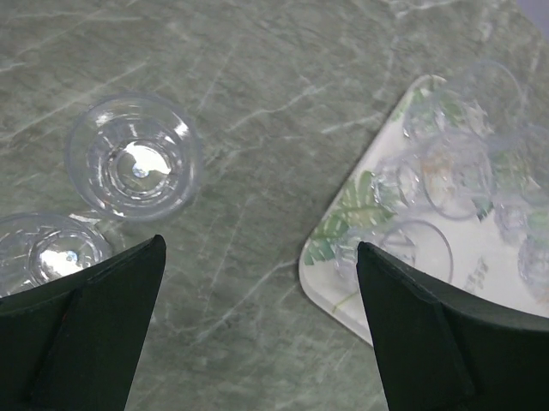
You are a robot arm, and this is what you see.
Prompt: Camera-to-point at (514, 218) range in m? Leave out the unit.
Response: 0.457

Prompt: Estimate how far the point at (489, 64) lies from the point at (68, 193) in the physical scene. (in m) Leave out the unit.
Response: 0.528

Prompt: Which one is farther, camera-wise: the point at (308, 44) or the point at (494, 164)?
Response: point at (494, 164)

Prompt: Looking at this photo, what's the depth of the point at (75, 25) in m? Leave out the unit.
Response: 0.281

Prompt: quick q: the point at (489, 64) under 0.21 metres from the cam? (Y/N)
Response: N

Prompt: Camera distance of the point at (68, 193) in m? Leave out the unit.
Response: 0.280

Prompt: Does the point at (67, 142) sit beyond the 0.1 metres mark from the camera? (Y/N)
Response: Y

